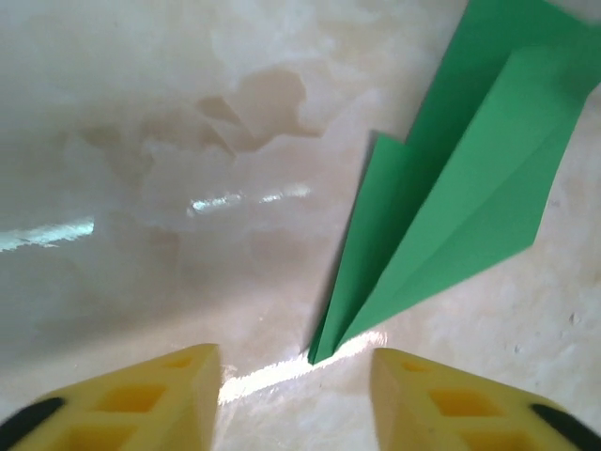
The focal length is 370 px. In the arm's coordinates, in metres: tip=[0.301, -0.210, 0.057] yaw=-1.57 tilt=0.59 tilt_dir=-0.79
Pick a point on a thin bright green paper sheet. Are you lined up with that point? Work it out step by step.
Thin bright green paper sheet: at (452, 201)
Spot straight below the gripper: (244, 316)
Error right in the image: about 0.092 m
Error up in the image: about 0.043 m
Image right, in the arm's axes = (cos(yaw), sin(yaw)) = (cos(-1.57), sin(-1.57)) = (0.001, -1.000)
Image up, in the arm's axes = (-sin(yaw), cos(yaw)) = (1.000, 0.001)
Move = error right * image right + error up * image up = 0.092 * (0.001, -1.000) + 0.043 * (1.000, 0.001) = (0.043, -0.092) m
Target = tip + move = (0.301, -0.210) + (0.043, -0.092) = (0.344, -0.302) m
Length of the move = sqrt(0.043^2 + (-0.092)^2) = 0.102 m
Lined up (within 0.02 m)? 0.102 >= 0.02, so no
